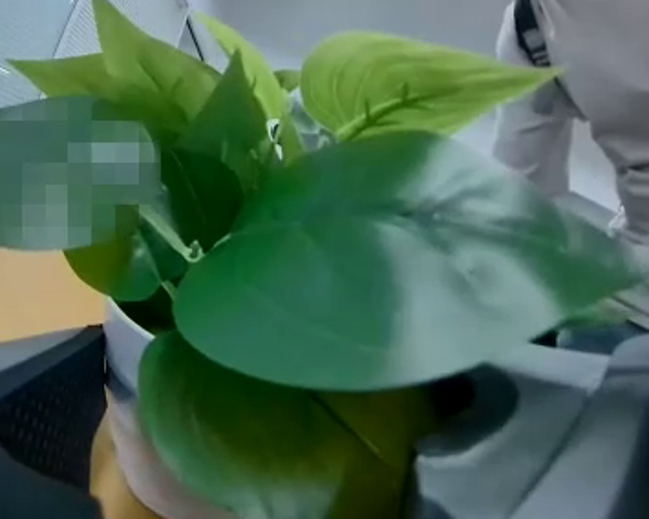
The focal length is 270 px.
> Is it the case that the spot at (139, 278) lies farther from the camera than the spot at (414, 17)?
no
> Estimate the camera's range to the spot at (260, 35). Measure in cm. Digits only.
259.9
> How far is the spot at (216, 121) from where the picture was taken, in cm? Digits only.
9.3
> Range to the spot at (17, 50), in cm? Digits only.
36.2
> Figure out whether the spot at (141, 81) or the spot at (421, 24) is nearer the camera.
spot at (141, 81)
> How far are the spot at (139, 278) and the spot at (17, 50) from each other, in cm? Digits only.
115.6
> Now find how far the spot at (260, 35) is from the spot at (216, 121). Measure in cm. Digits only.
370.3
> How far is the spot at (421, 24) from the spot at (414, 17), in cm? Digits only.
9.9
